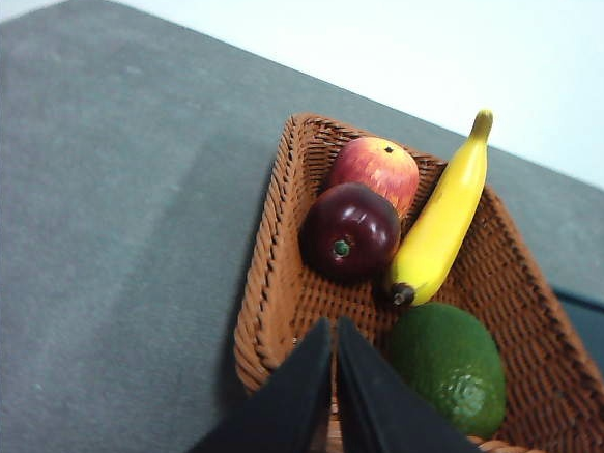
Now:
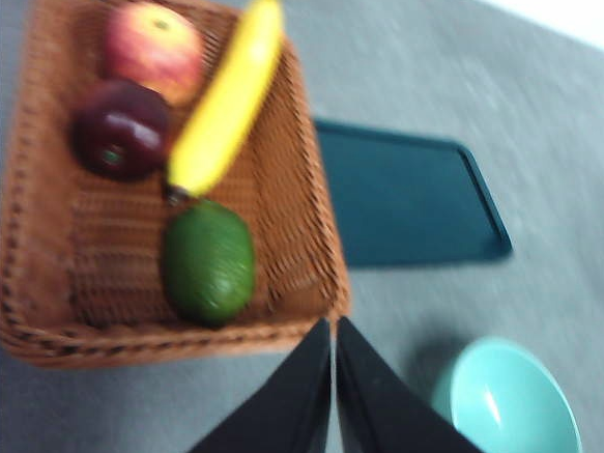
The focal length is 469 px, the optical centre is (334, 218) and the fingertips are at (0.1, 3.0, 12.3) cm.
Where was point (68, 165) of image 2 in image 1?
[296, 259]
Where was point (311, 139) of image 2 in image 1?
[532, 263]
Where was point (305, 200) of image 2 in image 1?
[537, 324]
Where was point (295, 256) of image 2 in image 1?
[536, 392]
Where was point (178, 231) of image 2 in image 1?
[412, 323]
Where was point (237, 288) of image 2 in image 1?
[493, 396]
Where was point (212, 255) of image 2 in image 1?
[462, 349]
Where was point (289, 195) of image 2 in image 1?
[514, 321]
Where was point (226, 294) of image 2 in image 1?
[481, 399]
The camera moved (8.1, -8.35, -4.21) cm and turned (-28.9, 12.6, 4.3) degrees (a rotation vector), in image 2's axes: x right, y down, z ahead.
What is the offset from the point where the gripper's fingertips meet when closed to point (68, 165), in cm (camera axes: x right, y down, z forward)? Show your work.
In image 1: (296, 259)
Lens distortion: small
Corrected for the turn = (296, 259) rotated by (28.9, -12.6, -4.3) degrees = (172, 13)
Disparity in y = 13 - 165 = -152 px
Pixels from centre = 13 - 218 = -205 px
Depth = (focal length * move down - pixels from centre * move ahead) / disparity = (469 * (-8.35) - (-205) * (-4.21)) / (-152) = (-3916.15 - 863.05) / (-152) = -4779.2 / (-152) = 31.4 cm
Right of the camera ≈ -17.6 cm
Down from the camera ≈ -3.5 cm
From the fingertips = (right, down, depth) - fingertips = (-17.6, -3.5, 31.4) - (0.1, 3.0, 12.3) = (-17.7, -6.5, 19.1) cm
Would closing now pinch that exact spot? no
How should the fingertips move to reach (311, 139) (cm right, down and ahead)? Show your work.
In image 1: (532, 263)
Lens distortion: small
Corrected for the turn = (532, 263) rotated by (28.9, -12.6, -4.3) degrees = (423, 7)
Disparity in y = 7 - 139 = -132 px
Pixels from centre = 7 - 218 = -211 px
Depth = (focal length * move down - pixels from centre * move ahead) / disparity = (469 * (-8.35) - (-211) * (-4.21)) / (-132) = (-3916.15 - 888.31) / (-132) = -4804.46 / (-132) = 36.4 cm
Right of the camera = (x - centre x) * depth / focal length = (311 - 334) * 36.4 / 469 = -1.8 cm
Down from the camera = (y - centre y) * depth / focal length = (139 - 218) * 36.4 / 469 = -6.1 cm
From the fingertips = (right, down, depth) - fingertips = (-1.8, -6.1, 36.4) - (0.1, 3.0, 12.3) = (-1.9, -9.1, 24.1) cm
Would closing now pinch that exact spot? no
